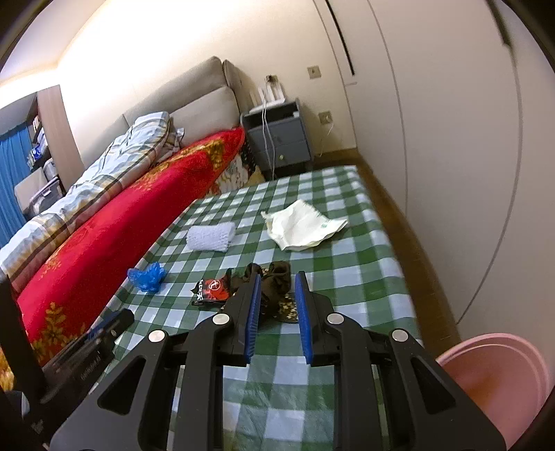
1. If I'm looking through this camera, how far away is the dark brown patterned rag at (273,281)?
230 millimetres
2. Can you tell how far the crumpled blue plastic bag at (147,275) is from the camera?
319 millimetres
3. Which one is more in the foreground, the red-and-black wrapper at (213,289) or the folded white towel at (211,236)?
the red-and-black wrapper
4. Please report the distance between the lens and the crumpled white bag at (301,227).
341 millimetres
